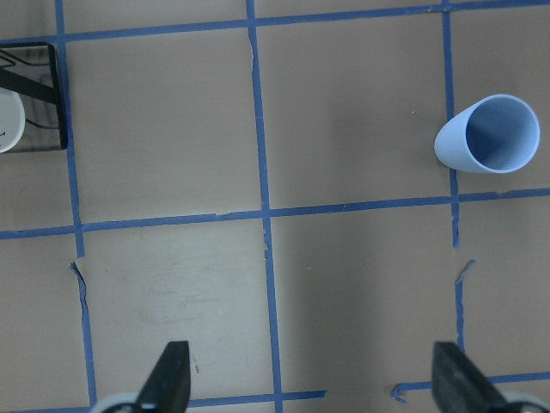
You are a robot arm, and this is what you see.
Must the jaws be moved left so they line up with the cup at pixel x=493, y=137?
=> No.
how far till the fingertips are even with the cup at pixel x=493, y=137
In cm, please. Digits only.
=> 32.4
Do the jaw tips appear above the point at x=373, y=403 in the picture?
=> Yes.
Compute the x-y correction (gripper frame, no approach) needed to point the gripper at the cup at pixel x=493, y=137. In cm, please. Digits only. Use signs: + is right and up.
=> [24.0, 10.5]
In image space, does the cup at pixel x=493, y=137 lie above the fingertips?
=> Yes.
